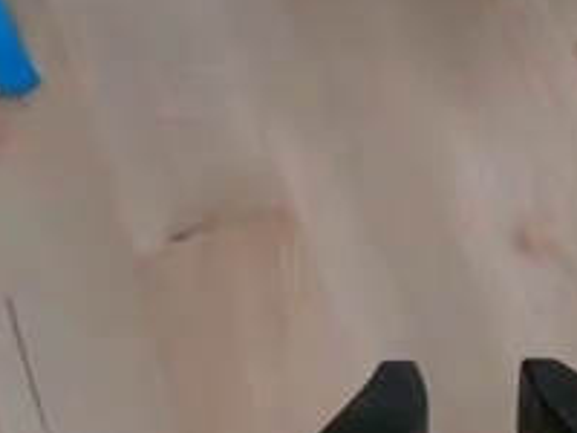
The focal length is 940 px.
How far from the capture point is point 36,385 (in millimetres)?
246

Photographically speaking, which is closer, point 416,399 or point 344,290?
point 416,399

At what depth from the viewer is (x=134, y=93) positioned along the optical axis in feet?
0.865

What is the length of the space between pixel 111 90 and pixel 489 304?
0.384ft

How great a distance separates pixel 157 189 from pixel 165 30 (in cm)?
4.5

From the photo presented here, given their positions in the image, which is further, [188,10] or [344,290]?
[188,10]

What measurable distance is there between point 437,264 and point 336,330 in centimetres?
3.1

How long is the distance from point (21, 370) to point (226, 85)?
92 millimetres

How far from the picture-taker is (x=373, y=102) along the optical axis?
0.256 m

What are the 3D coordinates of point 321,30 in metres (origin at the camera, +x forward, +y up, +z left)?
(0.262, 0.051, -0.010)

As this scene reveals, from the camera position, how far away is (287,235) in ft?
0.817

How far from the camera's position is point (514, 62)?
0.834 ft

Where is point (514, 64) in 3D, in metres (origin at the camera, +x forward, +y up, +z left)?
(0.254, 0.041, -0.062)

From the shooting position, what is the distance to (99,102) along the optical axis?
26.4cm

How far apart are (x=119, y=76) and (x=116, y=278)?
56 millimetres

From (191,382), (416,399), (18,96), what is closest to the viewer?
(416,399)

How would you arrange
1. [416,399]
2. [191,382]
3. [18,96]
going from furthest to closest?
[18,96]
[191,382]
[416,399]

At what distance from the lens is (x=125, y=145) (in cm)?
26.0

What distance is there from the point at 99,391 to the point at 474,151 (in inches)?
4.54

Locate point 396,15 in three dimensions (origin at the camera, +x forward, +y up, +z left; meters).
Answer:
(0.261, 0.055, -0.031)

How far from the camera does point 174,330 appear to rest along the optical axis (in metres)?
0.246

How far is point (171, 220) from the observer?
0.253m

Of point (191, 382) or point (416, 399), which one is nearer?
point (416, 399)
